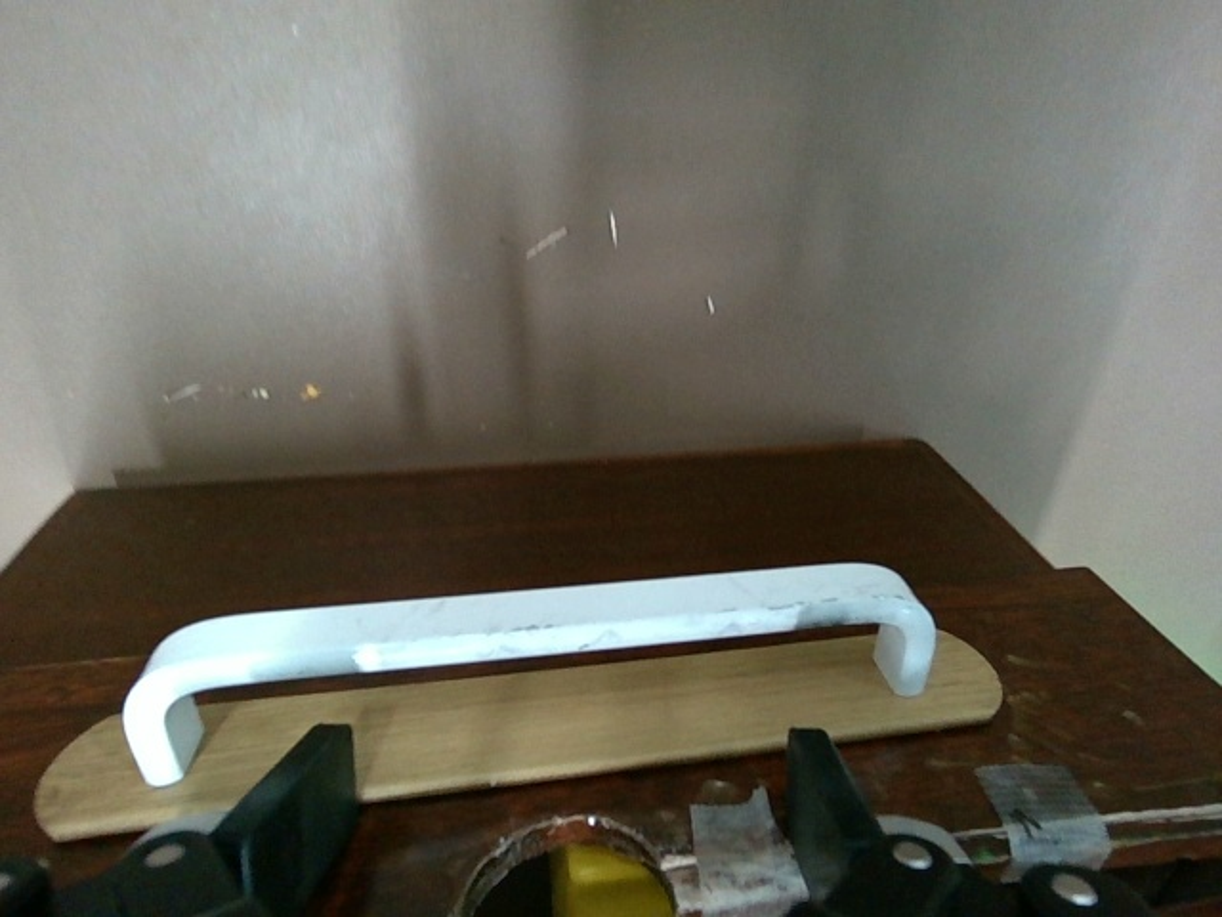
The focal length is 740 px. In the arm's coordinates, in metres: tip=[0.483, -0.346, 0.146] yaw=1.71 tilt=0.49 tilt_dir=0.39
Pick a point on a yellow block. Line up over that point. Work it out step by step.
Yellow block: pixel (596, 879)
Going straight down, the gripper lands at: (570, 746)
Offset right in the image ≈ 0.003 m
Offset up in the image ≈ -0.005 m
Image right, in the arm's axes = (cos(yaw), sin(yaw)) = (cos(1.71), sin(1.71)) = (-0.139, 0.990)
Image up, in the arm's axes = (-sin(yaw), cos(yaw)) = (-0.990, -0.139)
Move = offset right × image right + offset up × image up = 0.003 × (-0.139, 0.990) + (-0.005) × (-0.990, -0.139) = (0.005, 0.004) m
Target = tip + move = (0.483, -0.346) + (0.005, 0.004) = (0.488, -0.342) m
Length of the move = √(0.005² + 0.004²) = 0.006 m
Lined up before moving (within 0.02 m)? 0.006 < 0.02, so yes
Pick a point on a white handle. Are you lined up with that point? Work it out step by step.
White handle: pixel (256, 648)
Going straight down, the gripper lands at: (570, 746)
Offset right in the image ≈ -0.059 m
Offset up in the image ≈ 0.035 m
Image right, in the arm's axes = (cos(yaw), sin(yaw)) = (cos(1.71), sin(1.71)) = (-0.139, 0.990)
Image up, in the arm's axes = (-sin(yaw), cos(yaw)) = (-0.990, -0.139)
Move = offset right × image right + offset up × image up = -0.059 × (-0.139, 0.990) + 0.035 × (-0.990, -0.139) = (-0.026, -0.063) m
Target = tip + move = (0.483, -0.346) + (-0.026, -0.063) = (0.457, -0.409) m
Length of the move = √((-0.026)² + (-0.063)²) = 0.068 m
Lined up (within 0.02 m)? 0.068 ≥ 0.02, so no
